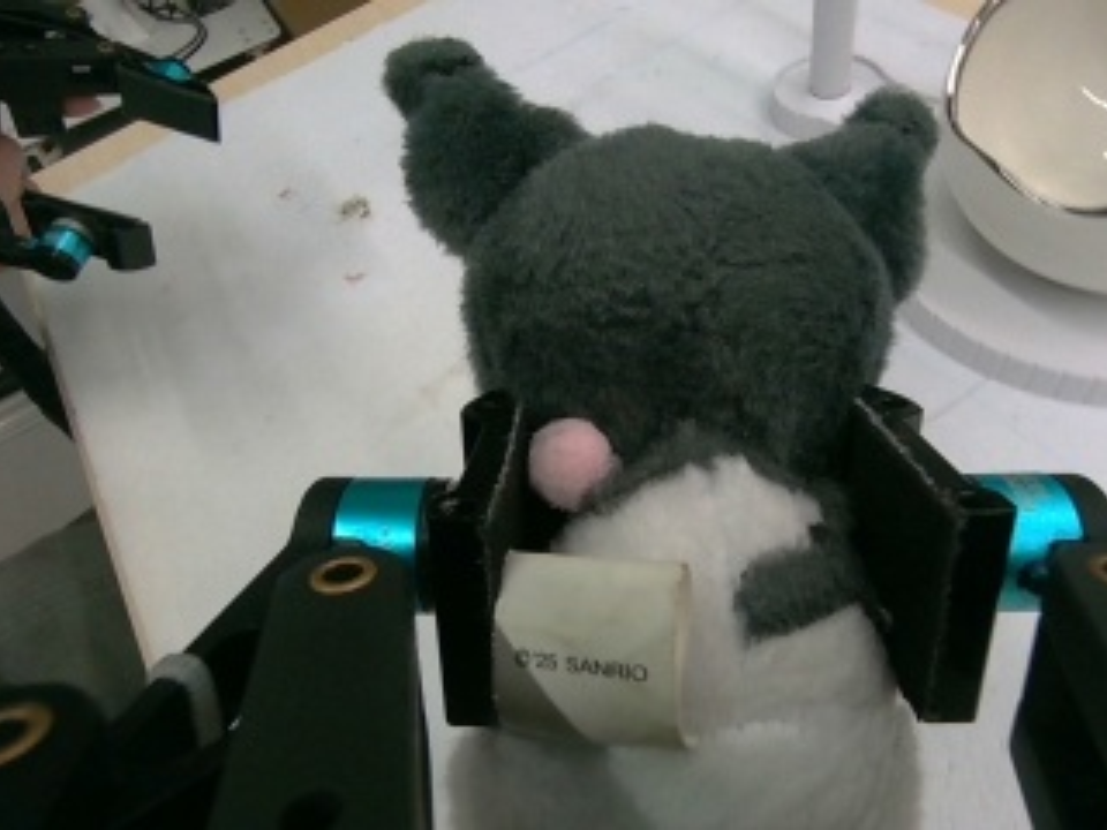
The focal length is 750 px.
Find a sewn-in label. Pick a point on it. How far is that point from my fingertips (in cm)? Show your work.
Where the fingertips would meet: at (663, 458), depth ≈ 11.2 cm
Sewn-in label: at (586, 613), depth ≈ 7.1 cm
Forward = object depth − fingertip depth = 7.1 − 11.2 = -4.1 cm
Right of the fingertips ≈ -1.1 cm
Down from the fingertips ≈ 1.2 cm
Distance = √(forward² + right² + down²) = √((-4.1)² + (-1.1)² + 1.2²) = 4.4 cm
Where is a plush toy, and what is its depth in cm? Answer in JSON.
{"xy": [693, 268], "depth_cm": 8.1}
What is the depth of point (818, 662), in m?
0.08
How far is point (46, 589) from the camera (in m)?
0.37
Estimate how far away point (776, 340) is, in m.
0.08
